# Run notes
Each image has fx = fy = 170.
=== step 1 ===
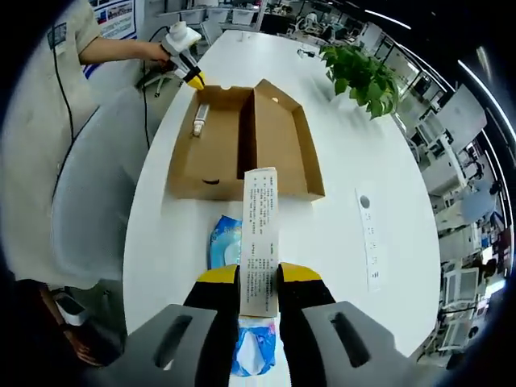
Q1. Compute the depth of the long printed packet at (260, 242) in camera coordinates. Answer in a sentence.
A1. I'd estimate 11.6 centimeters.

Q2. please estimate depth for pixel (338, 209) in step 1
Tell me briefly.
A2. Somewhere near 39.4 centimeters.

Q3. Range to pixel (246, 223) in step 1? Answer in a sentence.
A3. I'd estimate 12.3 centimeters.

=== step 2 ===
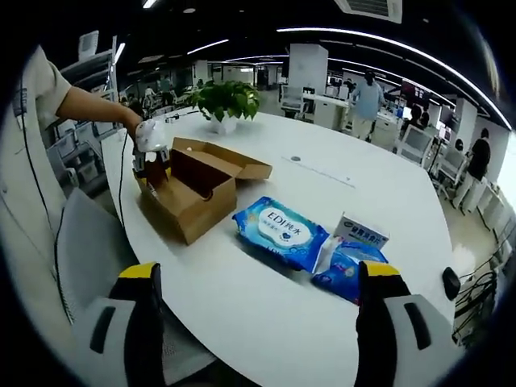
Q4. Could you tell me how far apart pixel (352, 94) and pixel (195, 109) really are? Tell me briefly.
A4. About 237.4 centimeters.

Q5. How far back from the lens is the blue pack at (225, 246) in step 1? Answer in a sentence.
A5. That's 27.5 centimeters.

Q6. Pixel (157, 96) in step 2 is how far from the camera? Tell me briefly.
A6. 450.6 centimeters from the camera.

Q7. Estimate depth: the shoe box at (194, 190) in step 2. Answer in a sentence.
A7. Its depth is about 46.8 centimeters.

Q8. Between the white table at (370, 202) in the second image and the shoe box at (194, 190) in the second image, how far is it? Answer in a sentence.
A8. That's roughly 52.6 centimeters.

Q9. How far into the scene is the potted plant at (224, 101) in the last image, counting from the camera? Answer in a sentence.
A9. It's 72.5 centimeters away.

